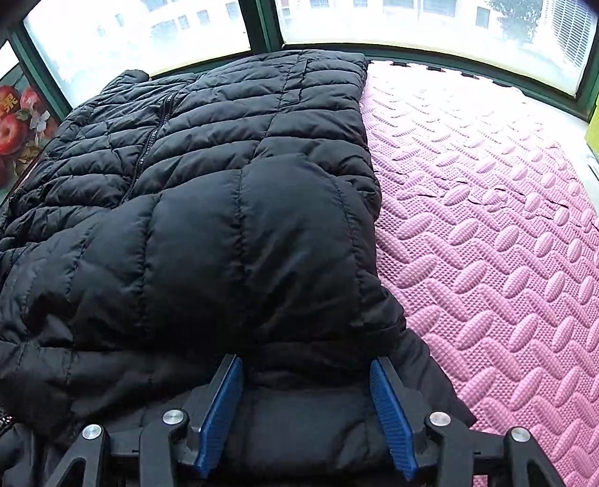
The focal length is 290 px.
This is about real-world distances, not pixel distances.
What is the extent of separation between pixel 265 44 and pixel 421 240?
0.35 metres

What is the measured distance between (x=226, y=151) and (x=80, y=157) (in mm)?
170

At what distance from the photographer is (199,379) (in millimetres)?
102

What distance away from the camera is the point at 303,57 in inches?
10.61

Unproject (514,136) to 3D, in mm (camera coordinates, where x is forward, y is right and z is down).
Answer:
(204, 199, -110)

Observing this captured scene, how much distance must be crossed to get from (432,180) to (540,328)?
0.388 ft

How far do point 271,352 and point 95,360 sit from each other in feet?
0.27

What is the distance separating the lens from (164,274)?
0.337 ft

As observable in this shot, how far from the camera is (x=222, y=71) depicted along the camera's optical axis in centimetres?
28.2

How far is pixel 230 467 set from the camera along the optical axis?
0.255ft

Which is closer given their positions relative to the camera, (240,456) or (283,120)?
(240,456)

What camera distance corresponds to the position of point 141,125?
0.25 m

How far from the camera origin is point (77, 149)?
0.23 metres

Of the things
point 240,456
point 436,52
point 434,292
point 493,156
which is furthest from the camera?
point 436,52

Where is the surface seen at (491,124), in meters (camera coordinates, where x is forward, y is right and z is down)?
(0.215, 0.180, -0.122)

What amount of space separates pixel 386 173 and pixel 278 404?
15.8 cm

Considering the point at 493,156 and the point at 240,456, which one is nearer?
the point at 240,456

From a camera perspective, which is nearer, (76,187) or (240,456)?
(240,456)

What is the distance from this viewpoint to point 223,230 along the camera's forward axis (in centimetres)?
10.6

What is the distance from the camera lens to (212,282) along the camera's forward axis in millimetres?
102

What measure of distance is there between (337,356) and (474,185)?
0.16 m

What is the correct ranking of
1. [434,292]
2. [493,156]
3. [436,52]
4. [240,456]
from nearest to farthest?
[240,456] < [434,292] < [493,156] < [436,52]

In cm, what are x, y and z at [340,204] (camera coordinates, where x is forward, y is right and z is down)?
(11.3, 1.6, -1.5)
